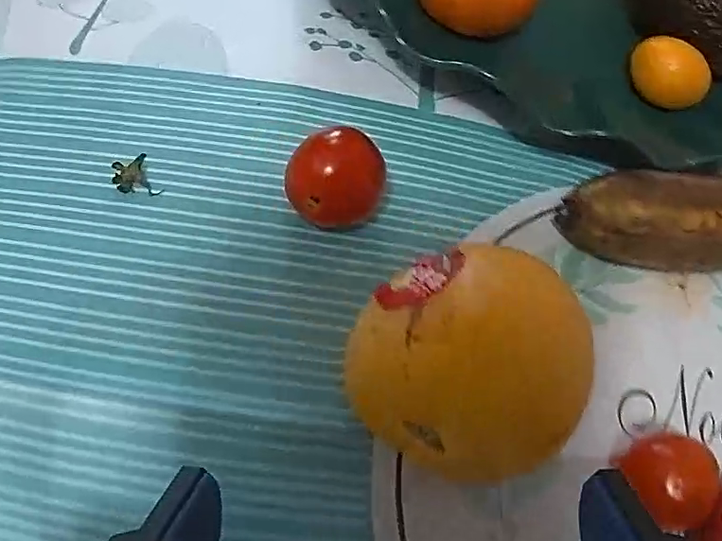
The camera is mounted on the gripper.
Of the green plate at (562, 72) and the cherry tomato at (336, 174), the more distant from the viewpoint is the green plate.
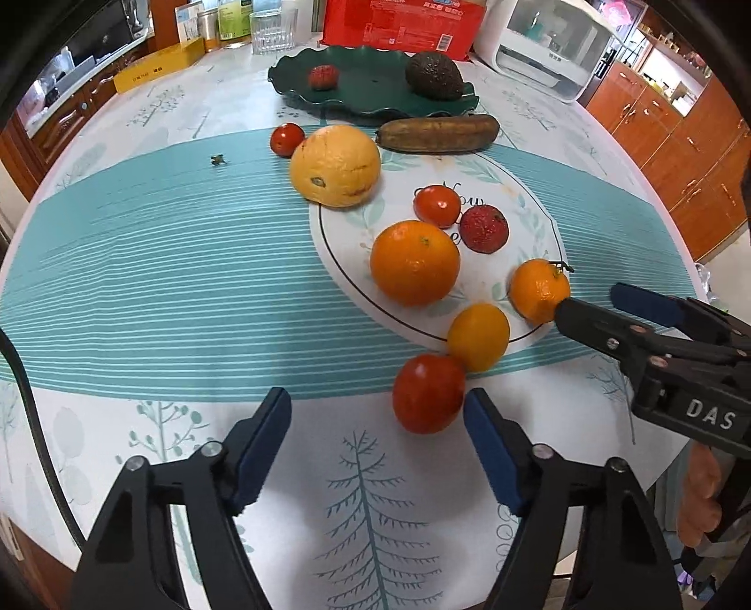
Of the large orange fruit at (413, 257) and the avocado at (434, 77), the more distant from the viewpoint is the avocado.
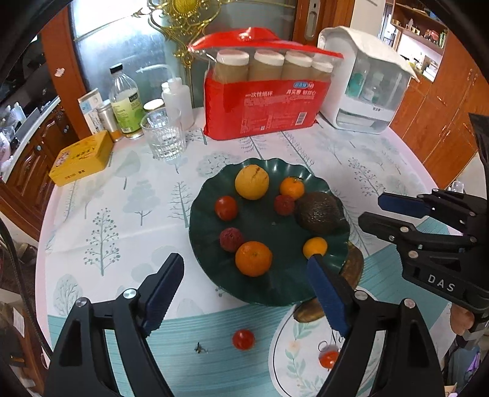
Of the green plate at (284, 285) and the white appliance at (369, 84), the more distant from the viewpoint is the white appliance.
